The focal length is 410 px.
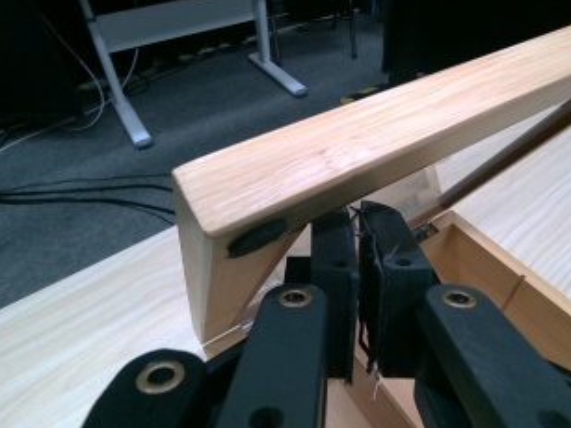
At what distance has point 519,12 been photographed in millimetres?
1115

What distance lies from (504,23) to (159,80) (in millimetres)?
1638

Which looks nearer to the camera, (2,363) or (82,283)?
(2,363)

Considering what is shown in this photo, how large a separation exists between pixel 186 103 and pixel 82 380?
1771mm

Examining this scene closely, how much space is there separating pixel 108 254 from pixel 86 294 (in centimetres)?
94.6

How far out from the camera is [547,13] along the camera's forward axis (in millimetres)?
1044

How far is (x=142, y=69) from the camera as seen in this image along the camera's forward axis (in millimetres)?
2194

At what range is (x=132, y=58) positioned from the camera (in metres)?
2.06

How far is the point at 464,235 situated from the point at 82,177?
1.55 metres

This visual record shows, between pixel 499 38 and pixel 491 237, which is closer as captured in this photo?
pixel 491 237

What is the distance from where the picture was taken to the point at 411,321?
77mm

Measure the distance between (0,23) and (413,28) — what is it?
148.3 cm

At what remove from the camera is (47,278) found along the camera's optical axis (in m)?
1.22

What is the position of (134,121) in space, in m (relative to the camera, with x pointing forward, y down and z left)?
(1.743, -0.385, 0.625)

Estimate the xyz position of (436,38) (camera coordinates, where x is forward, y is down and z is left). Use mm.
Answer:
(1431, -642, -551)

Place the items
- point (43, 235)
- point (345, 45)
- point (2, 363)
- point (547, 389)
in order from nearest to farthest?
point (547, 389)
point (2, 363)
point (43, 235)
point (345, 45)

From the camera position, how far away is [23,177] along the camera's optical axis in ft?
5.21

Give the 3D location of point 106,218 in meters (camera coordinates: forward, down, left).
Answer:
(1.391, 0.016, 0.590)

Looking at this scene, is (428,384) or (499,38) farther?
(499,38)

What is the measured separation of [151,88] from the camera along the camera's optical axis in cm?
207.5

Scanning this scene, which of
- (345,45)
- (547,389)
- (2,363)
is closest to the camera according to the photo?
(547,389)

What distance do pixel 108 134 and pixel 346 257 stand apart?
188.6 cm

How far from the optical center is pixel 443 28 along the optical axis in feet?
4.55
